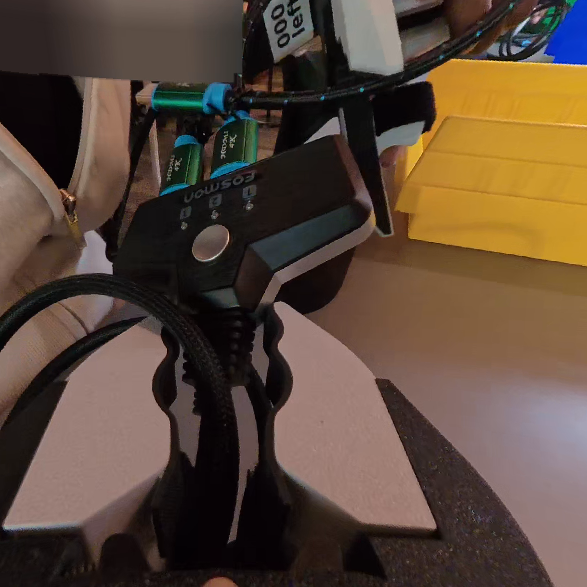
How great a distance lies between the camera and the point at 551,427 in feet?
0.740

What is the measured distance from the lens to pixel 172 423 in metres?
0.076

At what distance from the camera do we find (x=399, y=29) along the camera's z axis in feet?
0.676

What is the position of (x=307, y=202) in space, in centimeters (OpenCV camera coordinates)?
(0.3, -2.5, 11.9)

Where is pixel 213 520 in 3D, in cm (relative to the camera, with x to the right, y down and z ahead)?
(-2.1, 5.9, 9.2)

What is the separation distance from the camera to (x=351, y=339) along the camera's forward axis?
26.2cm

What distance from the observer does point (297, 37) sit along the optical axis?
0.883 ft

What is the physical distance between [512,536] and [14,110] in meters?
0.272

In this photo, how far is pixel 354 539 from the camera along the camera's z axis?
62mm

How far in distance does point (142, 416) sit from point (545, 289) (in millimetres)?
333

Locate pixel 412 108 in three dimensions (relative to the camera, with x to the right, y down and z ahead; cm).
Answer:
(6.4, -10.3, 25.1)

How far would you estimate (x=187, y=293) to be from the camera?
0.389ft

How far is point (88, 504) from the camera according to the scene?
0.187ft

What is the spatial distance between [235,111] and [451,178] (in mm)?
218

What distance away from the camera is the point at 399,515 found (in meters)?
0.065
